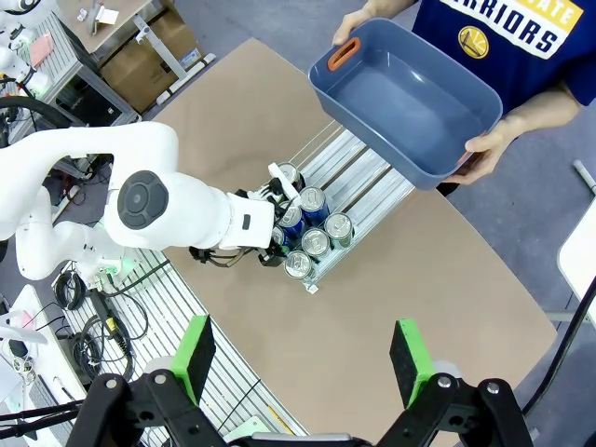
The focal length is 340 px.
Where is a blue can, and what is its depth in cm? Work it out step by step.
Pixel: (292, 223)
Edges: (279, 220), (304, 220)
Size in the image = 304 − 279 = 25 px
True size ≈ 4.6 cm
Depth = focal length × true size / size in the image = 340 × 4.6 / 25 = 62.6 cm
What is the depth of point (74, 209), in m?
1.969
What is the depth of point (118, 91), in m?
1.722
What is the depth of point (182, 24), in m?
1.623
